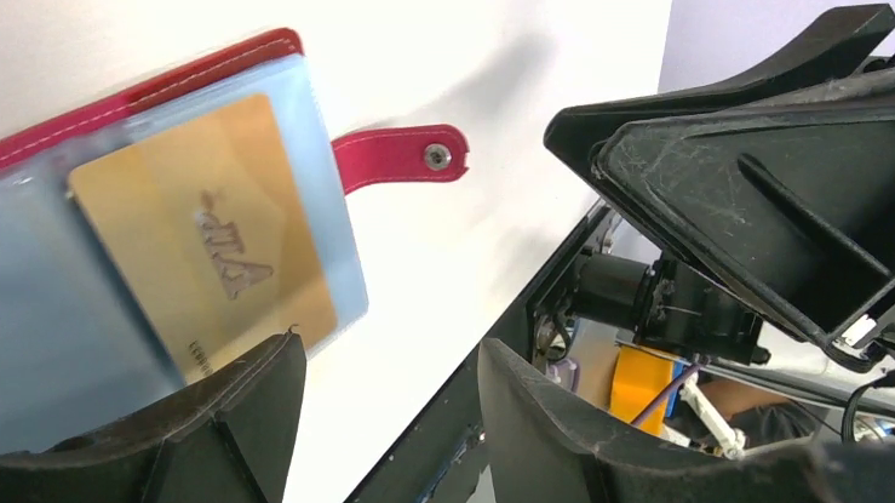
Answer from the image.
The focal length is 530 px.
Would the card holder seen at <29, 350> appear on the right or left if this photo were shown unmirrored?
left
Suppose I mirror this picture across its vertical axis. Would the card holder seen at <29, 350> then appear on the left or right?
right
